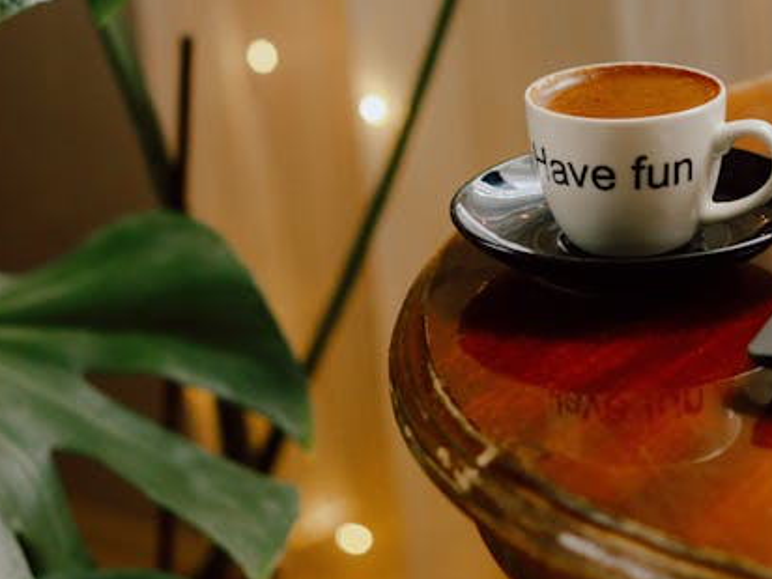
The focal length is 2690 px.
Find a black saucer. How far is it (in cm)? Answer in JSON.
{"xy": [552, 260], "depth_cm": 91.1}
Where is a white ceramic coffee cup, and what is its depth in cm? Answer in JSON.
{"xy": [642, 165], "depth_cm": 90.1}
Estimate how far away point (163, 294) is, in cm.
127.7
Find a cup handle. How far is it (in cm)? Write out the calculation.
Position in the image: (761, 191)
Endpoints: (720, 219), (767, 124)
Size in the image = √((767 − 720)² + (219 − 124)²) = 106 px
True size ≈ 3.7 cm
Distance = focal length × true size ÷ size in the image = 2690 × 3.7 ÷ 106 = 93.9 cm
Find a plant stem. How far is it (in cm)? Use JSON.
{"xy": [386, 178], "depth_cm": 163.8}
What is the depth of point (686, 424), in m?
0.836
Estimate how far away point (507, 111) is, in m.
1.793
